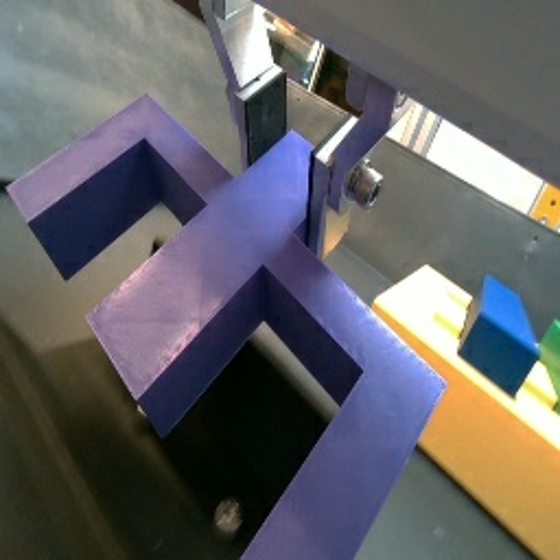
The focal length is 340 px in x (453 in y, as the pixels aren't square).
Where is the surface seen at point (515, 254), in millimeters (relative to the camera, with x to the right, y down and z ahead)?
(325, -25, 455)

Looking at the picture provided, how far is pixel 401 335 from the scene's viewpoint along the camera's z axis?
0.768 ft

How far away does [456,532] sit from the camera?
0.193 meters

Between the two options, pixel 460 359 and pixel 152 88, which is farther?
pixel 152 88

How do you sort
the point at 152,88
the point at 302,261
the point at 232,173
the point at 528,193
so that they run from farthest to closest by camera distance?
1. the point at 528,193
2. the point at 232,173
3. the point at 152,88
4. the point at 302,261

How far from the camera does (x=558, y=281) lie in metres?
0.433

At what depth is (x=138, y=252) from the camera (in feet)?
0.880

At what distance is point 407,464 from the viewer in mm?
218

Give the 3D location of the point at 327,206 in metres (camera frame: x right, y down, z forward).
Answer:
(0.028, -0.029, 0.179)

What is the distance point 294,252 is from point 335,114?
1.520ft

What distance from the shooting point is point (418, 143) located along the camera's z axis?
6.826 feet

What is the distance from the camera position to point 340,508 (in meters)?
0.127

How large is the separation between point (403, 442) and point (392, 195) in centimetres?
43.6

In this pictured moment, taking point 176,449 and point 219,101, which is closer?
point 176,449

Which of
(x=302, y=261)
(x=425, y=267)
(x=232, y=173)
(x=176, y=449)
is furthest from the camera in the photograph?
(x=232, y=173)

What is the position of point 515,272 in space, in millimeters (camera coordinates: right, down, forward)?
(324, -7, 454)

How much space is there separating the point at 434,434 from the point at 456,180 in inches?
14.01

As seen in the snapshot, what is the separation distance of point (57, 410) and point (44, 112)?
22.0 cm

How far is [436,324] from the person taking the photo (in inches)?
10.23

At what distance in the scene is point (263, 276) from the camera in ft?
0.580

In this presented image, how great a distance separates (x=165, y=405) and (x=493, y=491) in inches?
7.97

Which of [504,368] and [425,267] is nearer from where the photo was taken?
[504,368]
